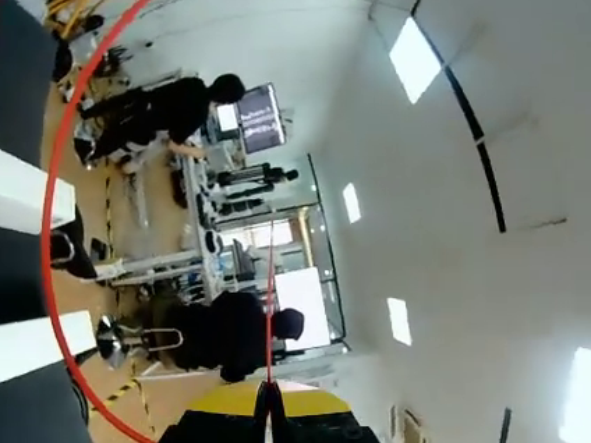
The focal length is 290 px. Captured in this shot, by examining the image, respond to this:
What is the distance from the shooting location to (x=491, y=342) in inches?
67.04

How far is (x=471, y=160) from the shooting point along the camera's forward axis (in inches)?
70.62

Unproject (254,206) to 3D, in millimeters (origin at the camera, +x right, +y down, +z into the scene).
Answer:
(-715, -260, 5117)

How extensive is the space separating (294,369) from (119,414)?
345.9 centimetres

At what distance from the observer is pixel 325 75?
358.3cm

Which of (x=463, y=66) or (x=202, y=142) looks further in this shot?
(x=202, y=142)

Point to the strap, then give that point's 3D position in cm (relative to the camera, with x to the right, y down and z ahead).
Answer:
(56, 234), at (-68.0, 1.7, 63.7)

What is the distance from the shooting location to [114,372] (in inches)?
57.65

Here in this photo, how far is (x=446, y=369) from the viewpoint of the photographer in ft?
7.67

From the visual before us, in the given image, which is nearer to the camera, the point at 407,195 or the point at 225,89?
the point at 225,89

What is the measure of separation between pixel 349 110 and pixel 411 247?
2200 millimetres

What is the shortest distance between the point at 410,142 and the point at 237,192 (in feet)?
8.72

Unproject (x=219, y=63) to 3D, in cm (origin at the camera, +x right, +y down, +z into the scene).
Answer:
(-80.1, -180.2, 288.7)

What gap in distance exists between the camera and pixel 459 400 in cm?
204.5

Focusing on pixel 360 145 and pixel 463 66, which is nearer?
pixel 463 66

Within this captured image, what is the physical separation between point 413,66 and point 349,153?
2.44 metres

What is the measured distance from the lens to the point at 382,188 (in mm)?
3576

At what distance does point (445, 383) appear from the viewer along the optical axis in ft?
7.65
